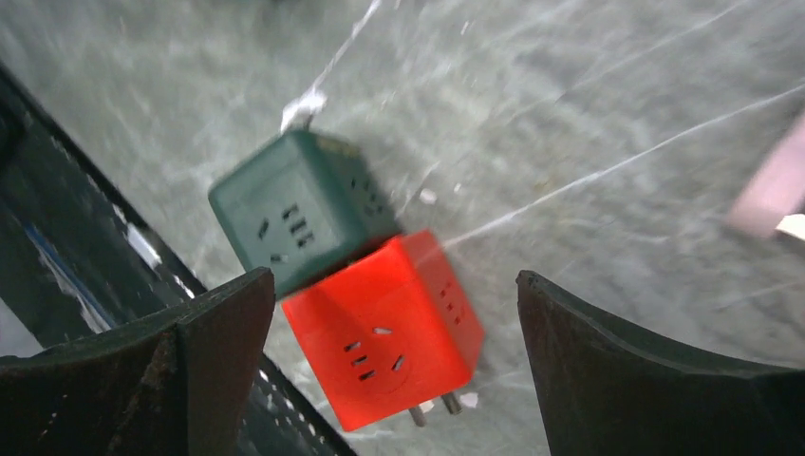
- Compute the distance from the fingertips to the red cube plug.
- around 0.8 inches
